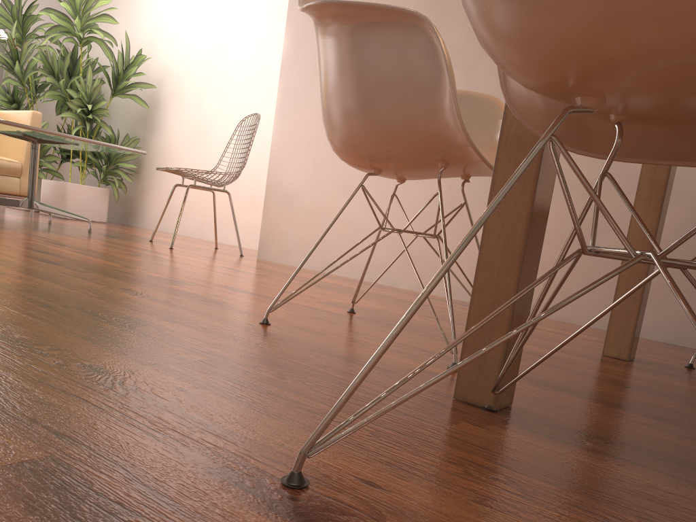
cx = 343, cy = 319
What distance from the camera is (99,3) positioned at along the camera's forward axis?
4811 mm

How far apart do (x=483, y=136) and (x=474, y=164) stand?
39 cm

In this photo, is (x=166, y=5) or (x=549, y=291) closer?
(x=549, y=291)

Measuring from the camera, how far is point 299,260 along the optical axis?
350 centimetres

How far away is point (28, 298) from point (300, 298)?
2.97ft

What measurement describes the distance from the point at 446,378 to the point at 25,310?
33.6 inches

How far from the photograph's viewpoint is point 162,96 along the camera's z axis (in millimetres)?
5381

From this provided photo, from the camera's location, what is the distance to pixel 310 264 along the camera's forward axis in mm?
3453

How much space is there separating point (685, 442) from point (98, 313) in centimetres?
114

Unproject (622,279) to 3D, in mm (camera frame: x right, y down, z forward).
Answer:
(804, -116, 1727)

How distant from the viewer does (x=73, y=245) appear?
2.82m

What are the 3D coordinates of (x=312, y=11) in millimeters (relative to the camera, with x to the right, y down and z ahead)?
(-66, -671, 1306)

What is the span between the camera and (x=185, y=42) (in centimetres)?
516

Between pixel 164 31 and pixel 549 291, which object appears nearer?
pixel 549 291

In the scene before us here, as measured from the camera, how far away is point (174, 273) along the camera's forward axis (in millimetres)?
2259

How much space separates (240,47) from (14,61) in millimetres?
2142

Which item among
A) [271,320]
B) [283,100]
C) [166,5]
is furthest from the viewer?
[166,5]

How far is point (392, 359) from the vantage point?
1.27 m

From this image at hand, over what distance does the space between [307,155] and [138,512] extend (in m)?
3.14

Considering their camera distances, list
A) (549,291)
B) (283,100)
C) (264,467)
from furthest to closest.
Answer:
(283,100) → (549,291) → (264,467)

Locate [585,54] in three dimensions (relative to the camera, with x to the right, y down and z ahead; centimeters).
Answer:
(20, -21, 48)

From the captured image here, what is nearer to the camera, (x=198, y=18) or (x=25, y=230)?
(x=25, y=230)

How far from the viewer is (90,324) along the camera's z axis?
46.3 inches
